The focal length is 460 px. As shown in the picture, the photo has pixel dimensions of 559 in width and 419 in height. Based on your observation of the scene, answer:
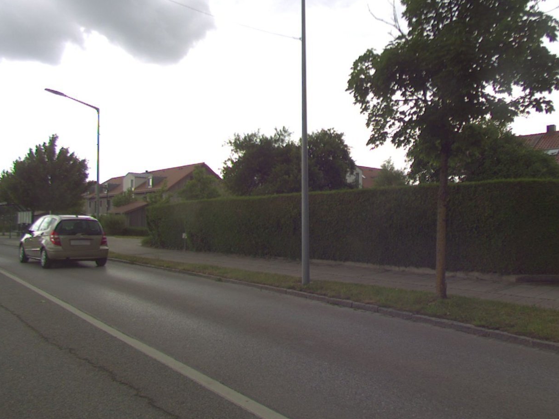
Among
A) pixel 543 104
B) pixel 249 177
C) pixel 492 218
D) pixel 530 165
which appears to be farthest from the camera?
pixel 249 177

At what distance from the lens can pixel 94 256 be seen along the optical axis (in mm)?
13373

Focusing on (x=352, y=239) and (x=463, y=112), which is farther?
(x=352, y=239)

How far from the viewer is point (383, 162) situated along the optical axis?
3068cm

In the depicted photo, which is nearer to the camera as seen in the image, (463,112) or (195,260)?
(463,112)

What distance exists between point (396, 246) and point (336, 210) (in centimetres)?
213

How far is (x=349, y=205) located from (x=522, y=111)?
6616 millimetres

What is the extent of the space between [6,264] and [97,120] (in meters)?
7.58

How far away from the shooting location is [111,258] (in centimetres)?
1368

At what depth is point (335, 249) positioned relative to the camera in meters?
13.3

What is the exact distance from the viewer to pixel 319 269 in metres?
12.5

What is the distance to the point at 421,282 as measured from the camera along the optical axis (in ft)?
32.3

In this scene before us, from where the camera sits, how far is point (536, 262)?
9439 millimetres

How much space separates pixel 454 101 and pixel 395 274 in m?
4.87

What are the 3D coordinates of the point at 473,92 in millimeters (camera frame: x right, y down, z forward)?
(2909, -1698, 6599)

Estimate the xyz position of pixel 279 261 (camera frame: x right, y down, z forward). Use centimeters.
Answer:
(1, 163, 1495)

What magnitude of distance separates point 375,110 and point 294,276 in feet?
14.6

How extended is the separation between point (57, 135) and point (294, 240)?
25.8 meters

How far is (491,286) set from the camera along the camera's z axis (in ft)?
29.5

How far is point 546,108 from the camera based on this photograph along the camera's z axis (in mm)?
6280

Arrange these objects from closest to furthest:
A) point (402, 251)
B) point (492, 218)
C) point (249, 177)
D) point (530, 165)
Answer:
1. point (492, 218)
2. point (402, 251)
3. point (530, 165)
4. point (249, 177)

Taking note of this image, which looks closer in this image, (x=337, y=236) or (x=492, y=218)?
(x=492, y=218)

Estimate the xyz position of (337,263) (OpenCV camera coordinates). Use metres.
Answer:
(1.73, 1.53, 13.37)
